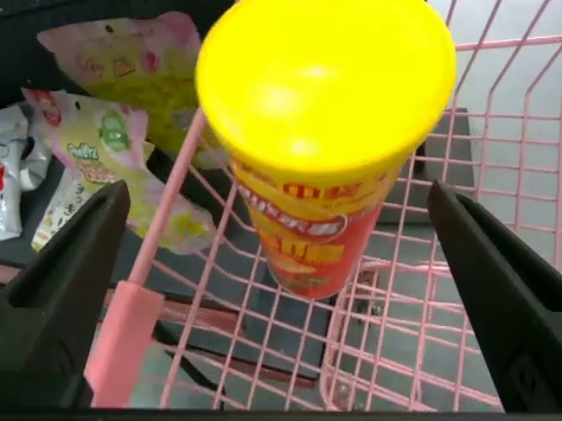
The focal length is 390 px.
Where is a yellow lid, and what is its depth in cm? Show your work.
Location: (325, 72)
Edges: (197, 84), (453, 84)
Apparent size = 453 - 197 = 256 px
True size ~ 6.6 cm
Distance = focal length * true size / apparent size = 390 * 6.6 / 256 = 10.1 cm
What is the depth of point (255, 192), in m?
0.132
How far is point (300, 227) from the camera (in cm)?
14.0
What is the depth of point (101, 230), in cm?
10.1
